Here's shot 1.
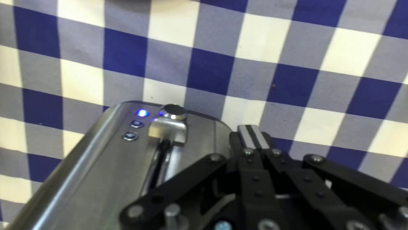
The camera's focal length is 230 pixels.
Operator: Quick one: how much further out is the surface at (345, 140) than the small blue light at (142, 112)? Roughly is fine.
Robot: ~4 cm.
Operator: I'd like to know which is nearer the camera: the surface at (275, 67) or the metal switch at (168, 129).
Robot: The metal switch at (168, 129).
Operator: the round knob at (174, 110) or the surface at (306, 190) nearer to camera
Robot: The surface at (306, 190).
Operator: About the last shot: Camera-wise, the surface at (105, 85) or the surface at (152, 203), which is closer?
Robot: The surface at (152, 203).
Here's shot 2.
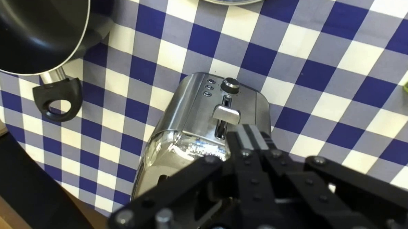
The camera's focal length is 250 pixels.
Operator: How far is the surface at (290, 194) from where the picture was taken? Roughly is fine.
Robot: ~10 cm.
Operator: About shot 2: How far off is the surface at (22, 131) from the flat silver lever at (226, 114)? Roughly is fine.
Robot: ~49 cm.
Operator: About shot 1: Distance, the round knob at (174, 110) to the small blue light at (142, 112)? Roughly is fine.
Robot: ~3 cm.
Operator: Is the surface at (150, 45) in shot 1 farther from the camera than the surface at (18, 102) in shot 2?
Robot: No.
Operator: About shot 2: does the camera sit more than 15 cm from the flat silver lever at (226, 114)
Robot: Yes.
